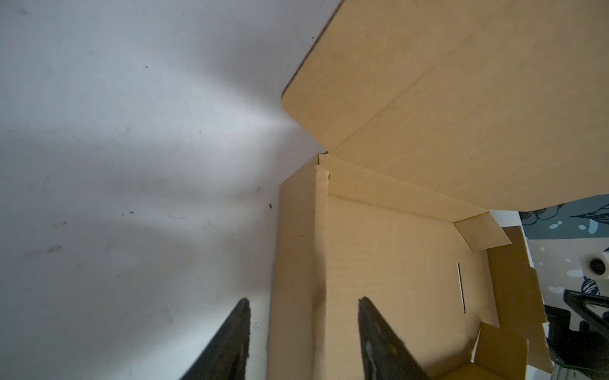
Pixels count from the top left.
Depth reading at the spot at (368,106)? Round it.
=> 9 cm
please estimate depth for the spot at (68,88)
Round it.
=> 11 cm
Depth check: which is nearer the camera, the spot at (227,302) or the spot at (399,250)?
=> The spot at (227,302)
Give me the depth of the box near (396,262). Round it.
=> 22 cm
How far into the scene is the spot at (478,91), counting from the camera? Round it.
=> 8 cm
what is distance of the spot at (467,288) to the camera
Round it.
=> 29 cm
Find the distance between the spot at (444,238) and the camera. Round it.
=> 28 cm
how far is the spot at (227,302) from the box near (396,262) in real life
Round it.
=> 16 cm
